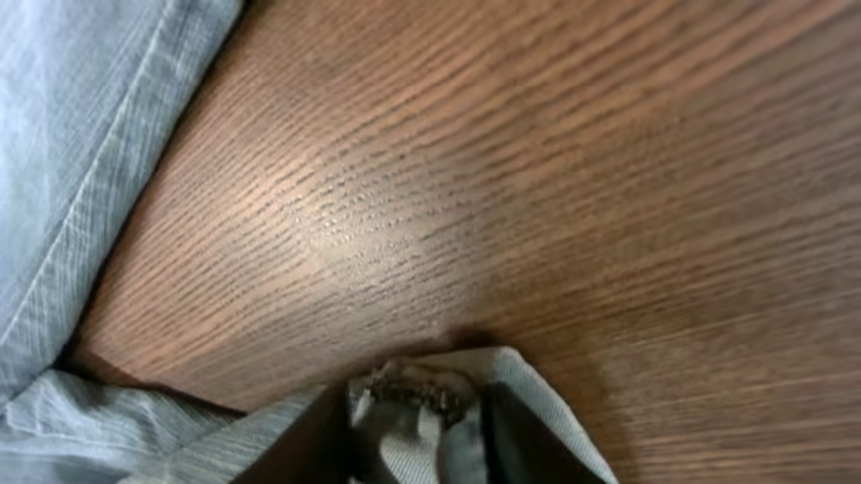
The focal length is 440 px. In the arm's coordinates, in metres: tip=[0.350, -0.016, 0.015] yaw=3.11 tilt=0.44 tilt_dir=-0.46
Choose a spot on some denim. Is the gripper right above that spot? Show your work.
Denim: pixel (105, 59)
Spot straight below the gripper: (425, 400)
Offset right in the picture ≈ -0.128 m
Offset up in the picture ≈ 0.080 m
Picture right, in the arm's axes = (cos(yaw), sin(yaw)) = (cos(3.11), sin(3.11)) = (-1.000, 0.032)
Picture up, in the arm's axes = (-sin(yaw), cos(yaw)) = (-0.032, -1.000)
Move = offset right × picture right + offset up × picture up = -0.128 × (-1.000, 0.032) + 0.080 × (-0.032, -1.000) = (0.125, -0.084) m
Target = tip + move = (0.350, -0.016) + (0.125, -0.084) = (0.475, -0.100) m
Length of the move = √(0.125² + (-0.084)²) = 0.151 m
Lined up (within 0.02 m)? 0.151 ≥ 0.02, so no
